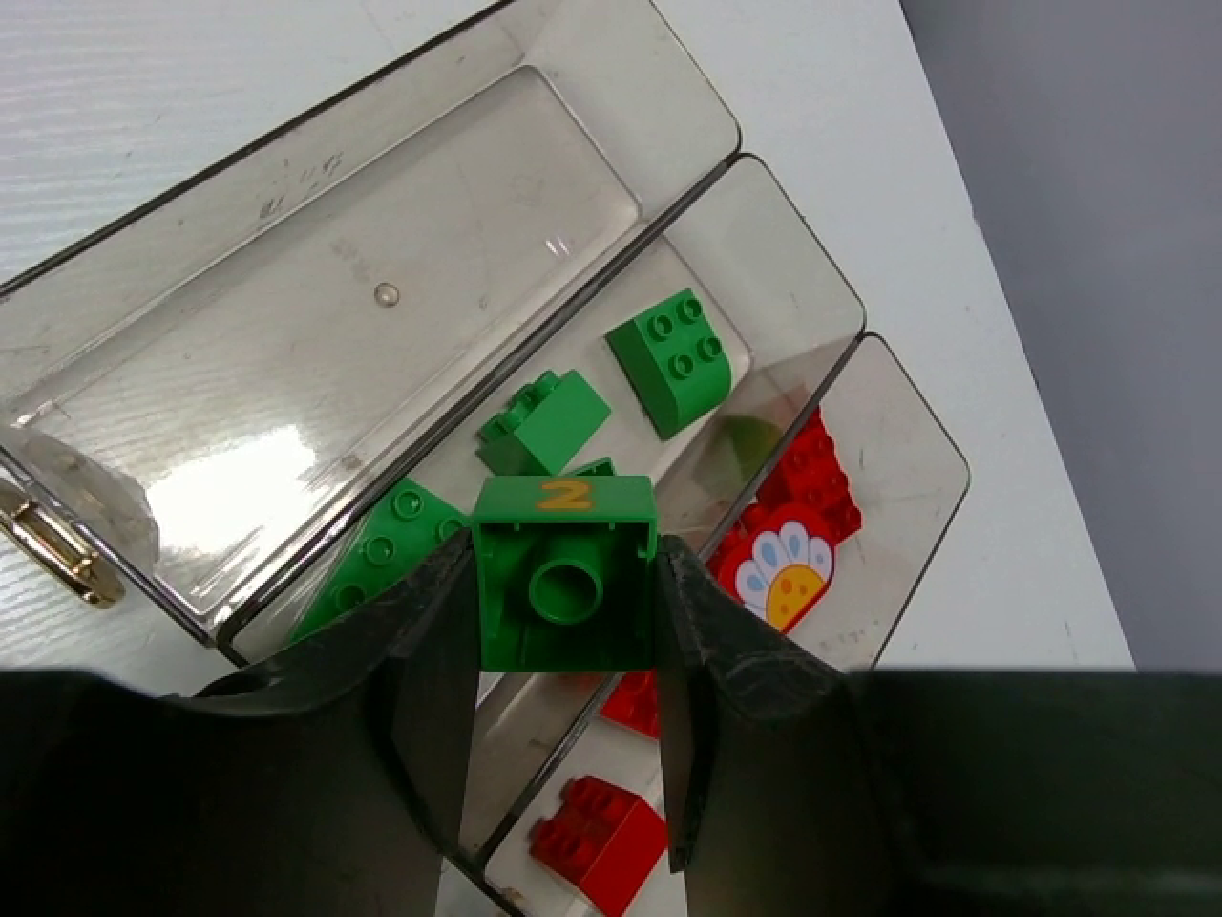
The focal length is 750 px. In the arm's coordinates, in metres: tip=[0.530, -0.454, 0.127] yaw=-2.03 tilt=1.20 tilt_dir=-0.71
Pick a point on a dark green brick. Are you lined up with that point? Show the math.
Dark green brick: at (568, 545)
Going straight down, the gripper lands at: (569, 549)
Error right in the picture ≈ -0.008 m
Error up in the picture ≈ -0.002 m
Picture right, in the arm's axes = (cos(yaw), sin(yaw)) = (cos(-2.03), sin(-2.03)) = (-0.443, -0.896)
Picture up, in the arm's axes = (-sin(yaw), cos(yaw)) = (0.896, -0.443)
Move = error right · picture right + error up · picture up = -0.008 · (-0.443, -0.896) + (-0.002) · (0.896, -0.443) = (0.002, 0.008) m
Goal = tip + move = (0.530, -0.454) + (0.002, 0.008) = (0.532, -0.446) m
Distance to move = √(0.002² + 0.008²) = 0.008 m
Lined up (within 0.02 m)? 0.008 < 0.02, so yes
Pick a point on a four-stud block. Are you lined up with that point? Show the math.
Four-stud block: at (669, 360)
Going straight down, the gripper lands at: (569, 549)
Error right in the picture ≈ 0.084 m
Error up in the picture ≈ 0.083 m
Picture right, in the arm's axes = (cos(yaw), sin(yaw)) = (cos(-2.03), sin(-2.03)) = (-0.443, -0.896)
Picture up, in the arm's axes = (-sin(yaw), cos(yaw)) = (0.896, -0.443)
Move = error right · picture right + error up · picture up = 0.084 · (-0.443, -0.896) + 0.083 · (0.896, -0.443) = (0.037, -0.112) m
Goal = tip + move = (0.530, -0.454) + (0.037, -0.112) = (0.567, -0.566) m
Distance to move = √(0.037² + (-0.112)²) = 0.118 m
Lined up (within 0.02 m)? 0.118 ≥ 0.02, so no
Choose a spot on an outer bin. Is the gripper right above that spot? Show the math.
Outer bin: at (382, 249)
Going straight down, the gripper lands at: (569, 549)
Error right in the picture ≈ -0.017 m
Error up in the picture ≈ 0.109 m
Picture right, in the arm's axes = (cos(yaw), sin(yaw)) = (cos(-2.03), sin(-2.03)) = (-0.443, -0.896)
Picture up, in the arm's axes = (-sin(yaw), cos(yaw)) = (0.896, -0.443)
Move = error right · picture right + error up · picture up = -0.017 · (-0.443, -0.896) + 0.109 · (0.896, -0.443) = (0.105, -0.033) m
Goal = tip + move = (0.530, -0.454) + (0.105, -0.033) = (0.635, -0.487) m
Distance to move = √(0.105² + (-0.033)²) = 0.110 m
Lined up (within 0.02 m)? 0.110 ≥ 0.02, so no
